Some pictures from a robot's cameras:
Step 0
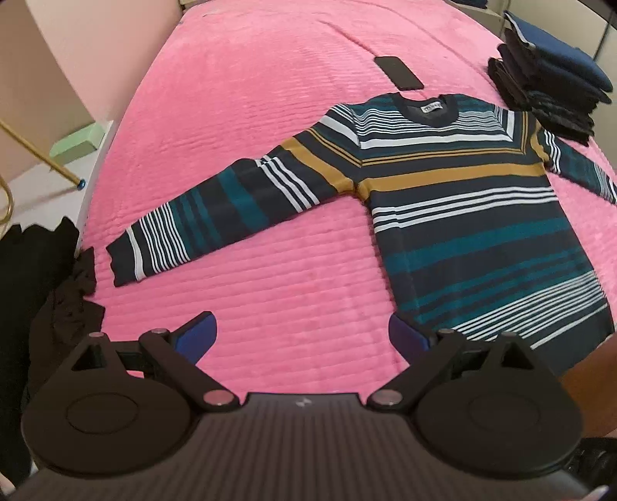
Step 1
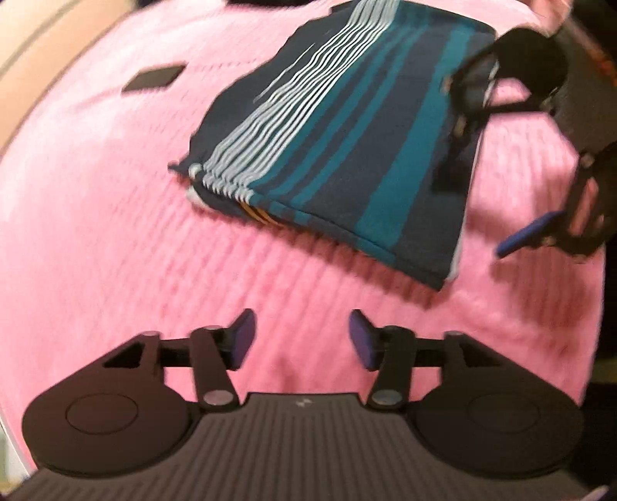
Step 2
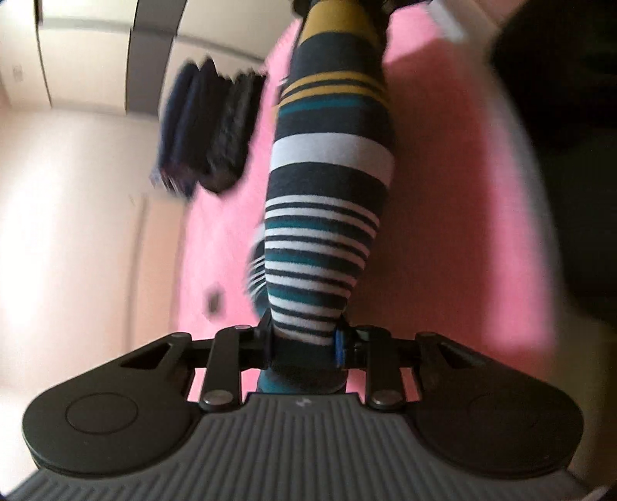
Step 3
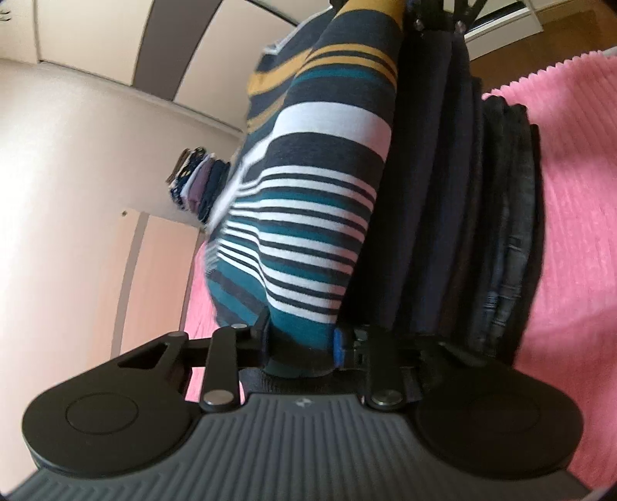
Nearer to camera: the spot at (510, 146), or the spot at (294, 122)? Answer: spot at (294, 122)
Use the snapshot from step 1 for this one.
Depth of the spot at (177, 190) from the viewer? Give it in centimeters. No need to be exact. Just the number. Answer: 31
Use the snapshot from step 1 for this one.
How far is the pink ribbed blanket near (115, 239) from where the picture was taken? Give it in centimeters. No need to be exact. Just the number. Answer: 32
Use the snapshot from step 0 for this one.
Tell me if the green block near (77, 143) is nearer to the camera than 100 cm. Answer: Yep
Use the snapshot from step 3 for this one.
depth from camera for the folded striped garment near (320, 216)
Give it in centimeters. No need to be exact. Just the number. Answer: 12
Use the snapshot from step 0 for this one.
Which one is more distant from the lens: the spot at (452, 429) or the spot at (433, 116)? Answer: spot at (433, 116)
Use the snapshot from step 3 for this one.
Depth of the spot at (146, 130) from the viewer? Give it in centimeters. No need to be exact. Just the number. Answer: 144
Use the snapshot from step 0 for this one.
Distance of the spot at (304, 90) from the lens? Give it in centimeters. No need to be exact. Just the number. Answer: 59
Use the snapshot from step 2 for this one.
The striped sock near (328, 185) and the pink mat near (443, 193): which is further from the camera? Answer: pink mat
